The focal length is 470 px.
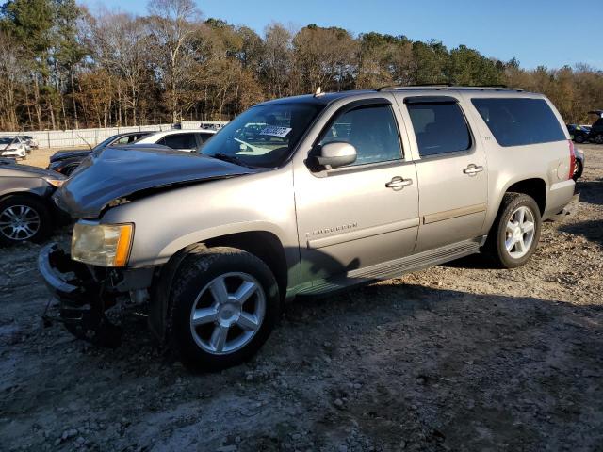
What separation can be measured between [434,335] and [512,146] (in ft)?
7.52

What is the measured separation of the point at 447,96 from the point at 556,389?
2.75 meters

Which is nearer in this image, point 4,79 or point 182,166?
point 182,166

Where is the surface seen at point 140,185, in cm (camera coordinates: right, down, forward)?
(-98, -25, 283)

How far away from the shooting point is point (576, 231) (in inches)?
263

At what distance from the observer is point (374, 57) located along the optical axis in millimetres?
75812

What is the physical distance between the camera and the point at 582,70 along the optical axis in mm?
69625

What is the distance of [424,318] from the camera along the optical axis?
3887 millimetres

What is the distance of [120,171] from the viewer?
10.1ft

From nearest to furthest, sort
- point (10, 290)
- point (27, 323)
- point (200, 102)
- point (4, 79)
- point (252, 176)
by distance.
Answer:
point (252, 176) → point (27, 323) → point (10, 290) → point (4, 79) → point (200, 102)

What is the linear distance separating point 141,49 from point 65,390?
2426 inches

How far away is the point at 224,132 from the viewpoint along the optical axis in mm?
4367

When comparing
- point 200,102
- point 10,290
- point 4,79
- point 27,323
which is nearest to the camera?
point 27,323

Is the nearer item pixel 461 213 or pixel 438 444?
pixel 438 444

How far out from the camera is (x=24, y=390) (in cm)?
288

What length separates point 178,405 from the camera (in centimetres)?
272

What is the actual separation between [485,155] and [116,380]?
3.68 meters

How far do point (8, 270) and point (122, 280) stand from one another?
335 centimetres

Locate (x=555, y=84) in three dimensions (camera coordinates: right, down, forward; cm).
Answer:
(3525, -1969, 6462)

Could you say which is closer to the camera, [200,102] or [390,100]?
[390,100]

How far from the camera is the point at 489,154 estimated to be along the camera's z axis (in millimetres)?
4480

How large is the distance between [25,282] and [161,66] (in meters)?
60.4

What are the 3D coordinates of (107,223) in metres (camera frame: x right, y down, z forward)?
(-1.11, -0.01, 2.68)
